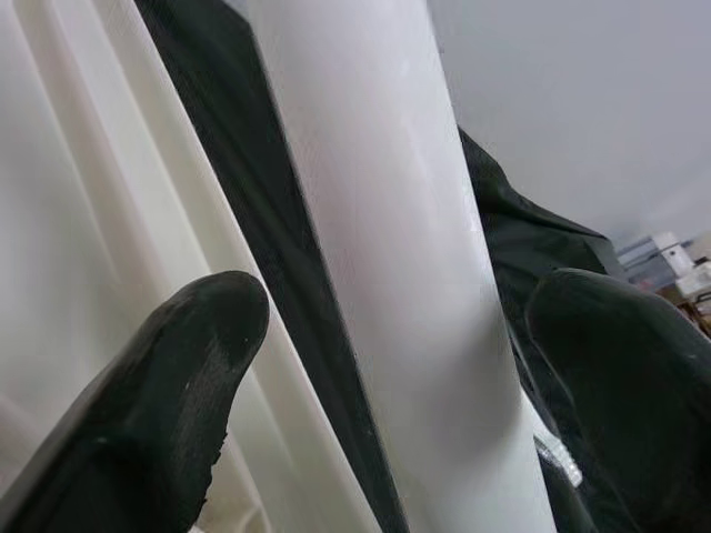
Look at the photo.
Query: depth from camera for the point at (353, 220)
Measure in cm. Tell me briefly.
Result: 8.4 cm.
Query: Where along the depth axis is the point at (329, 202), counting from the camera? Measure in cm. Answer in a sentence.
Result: It's 8.5 cm away.
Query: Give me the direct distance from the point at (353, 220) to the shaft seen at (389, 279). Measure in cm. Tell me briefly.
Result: ~1.3 cm
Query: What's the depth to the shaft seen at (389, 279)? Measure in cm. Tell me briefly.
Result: Estimated at 8.4 cm.
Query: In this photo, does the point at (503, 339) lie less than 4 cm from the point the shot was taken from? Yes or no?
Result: no
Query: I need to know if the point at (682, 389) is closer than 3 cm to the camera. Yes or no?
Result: no
